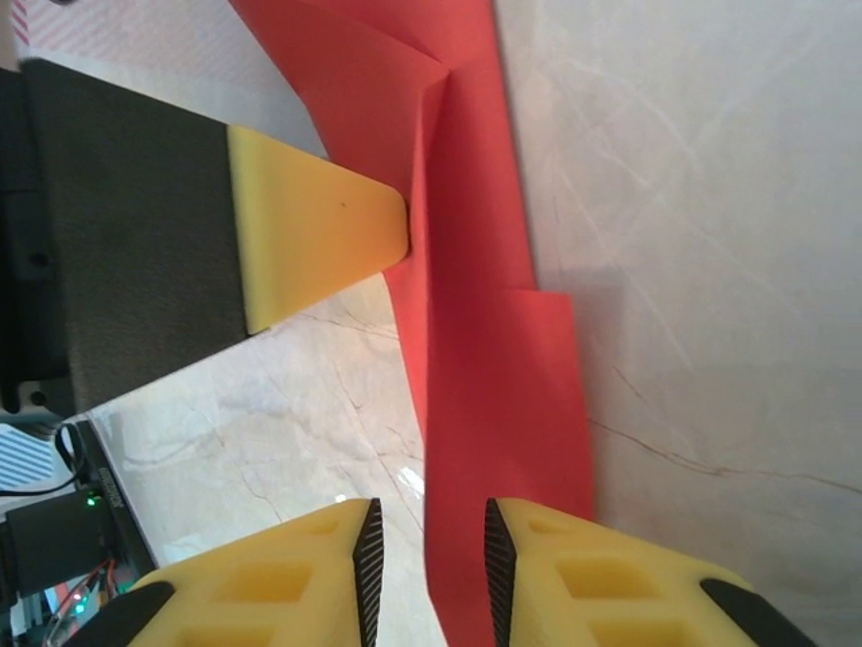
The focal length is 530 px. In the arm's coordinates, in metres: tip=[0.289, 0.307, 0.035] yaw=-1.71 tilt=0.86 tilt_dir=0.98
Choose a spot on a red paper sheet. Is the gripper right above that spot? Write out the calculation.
Red paper sheet: pixel (396, 80)
Going straight down, the gripper lands at: (507, 489)
Offset right in the image ≈ -0.029 m
Offset up in the image ≈ 0.086 m
Image right, in the arm's axes = (cos(yaw), sin(yaw)) = (cos(-1.71), sin(-1.71)) = (-0.139, -0.990)
Image up, in the arm's axes = (-sin(yaw), cos(yaw)) = (0.990, -0.139)
Move = offset right × image right + offset up × image up = -0.029 × (-0.139, -0.990) + 0.086 × (0.990, -0.139) = (0.089, 0.017) m
Target = tip + move = (0.289, 0.307) + (0.089, 0.017) = (0.378, 0.324) m
Distance to move = √(0.089² + 0.017²) = 0.091 m
Lined up (within 0.02 m)? 0.091 ≥ 0.02, so no
